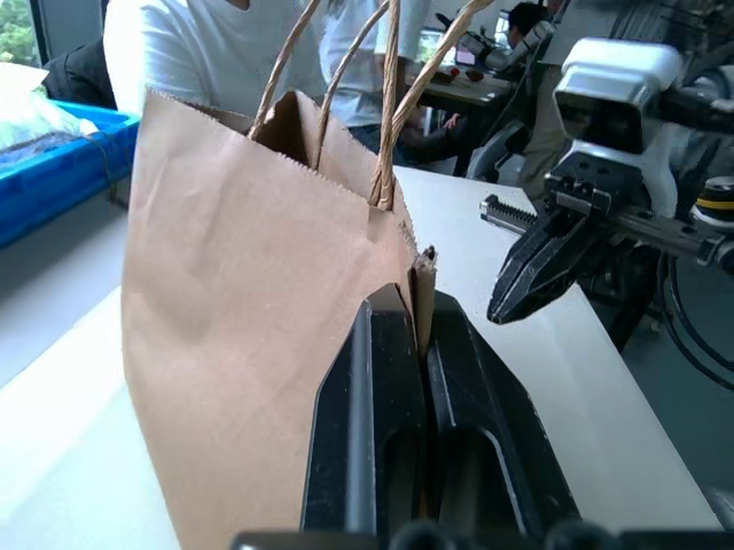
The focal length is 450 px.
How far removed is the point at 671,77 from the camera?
19.5 centimetres

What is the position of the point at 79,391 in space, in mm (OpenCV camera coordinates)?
(-156, 62, 244)

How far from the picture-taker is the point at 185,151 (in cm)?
18.4

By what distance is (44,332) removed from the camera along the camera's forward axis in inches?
10.98

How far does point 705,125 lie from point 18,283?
0.420m

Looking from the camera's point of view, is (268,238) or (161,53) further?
(161,53)

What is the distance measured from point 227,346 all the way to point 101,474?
10.3 cm

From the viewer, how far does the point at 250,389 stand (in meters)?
0.146

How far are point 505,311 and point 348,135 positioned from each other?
102 mm

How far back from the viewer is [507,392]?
0.214 ft

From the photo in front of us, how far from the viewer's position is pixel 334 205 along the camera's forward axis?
11.7 cm

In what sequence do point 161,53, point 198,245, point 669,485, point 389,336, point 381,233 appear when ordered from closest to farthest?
point 389,336 < point 381,233 < point 198,245 < point 669,485 < point 161,53

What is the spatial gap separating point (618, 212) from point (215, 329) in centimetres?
18.6

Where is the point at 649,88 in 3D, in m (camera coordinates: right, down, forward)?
(0.123, -0.082, 0.192)

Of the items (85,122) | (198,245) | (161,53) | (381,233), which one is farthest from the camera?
(161,53)

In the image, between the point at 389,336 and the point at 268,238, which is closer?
the point at 389,336

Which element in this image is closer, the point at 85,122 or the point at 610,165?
the point at 610,165

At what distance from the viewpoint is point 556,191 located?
217 millimetres

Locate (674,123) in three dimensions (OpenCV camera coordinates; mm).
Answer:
(145, -73, 208)

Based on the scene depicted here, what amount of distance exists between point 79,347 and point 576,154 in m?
0.306

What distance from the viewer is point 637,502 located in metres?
0.246

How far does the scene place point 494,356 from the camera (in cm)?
7.0

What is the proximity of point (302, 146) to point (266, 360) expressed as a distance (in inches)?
4.26
